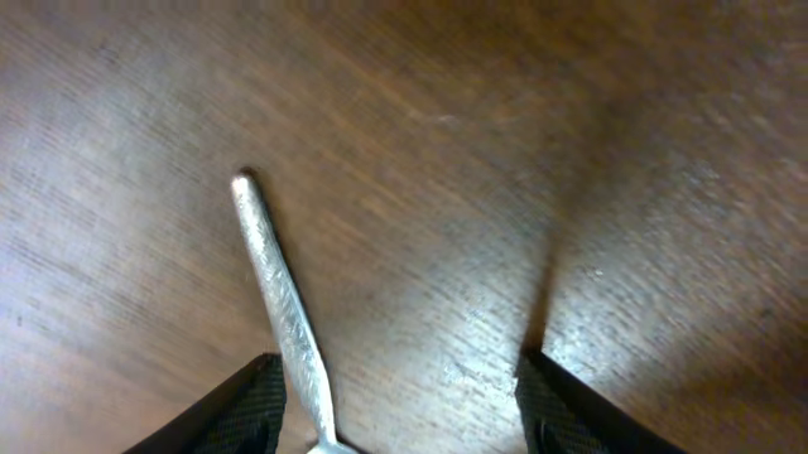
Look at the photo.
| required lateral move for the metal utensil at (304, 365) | Left. |
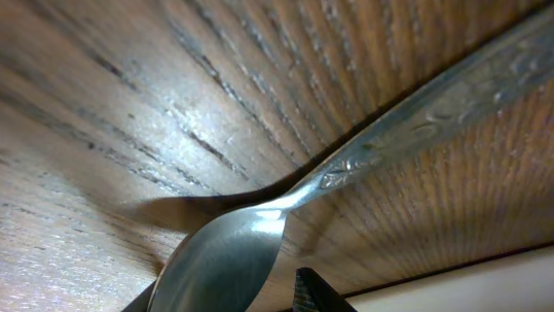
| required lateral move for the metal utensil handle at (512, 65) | Right. |
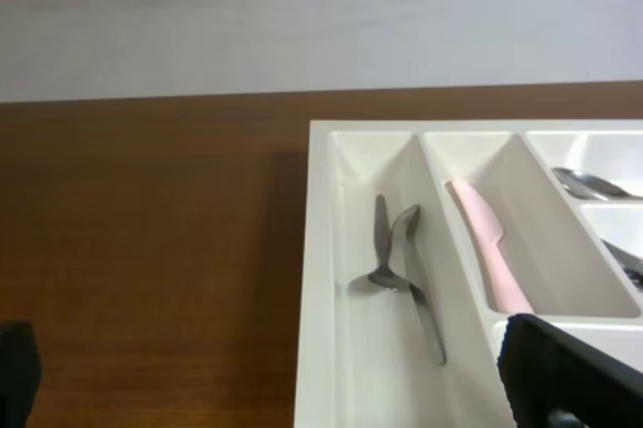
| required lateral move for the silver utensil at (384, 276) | Right. |
